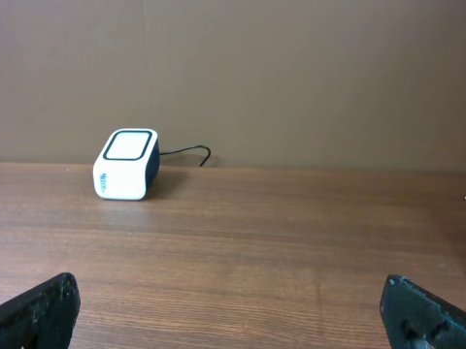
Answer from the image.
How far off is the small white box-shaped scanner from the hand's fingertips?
From the end effector fingertips to the small white box-shaped scanner it is 17.4 inches.

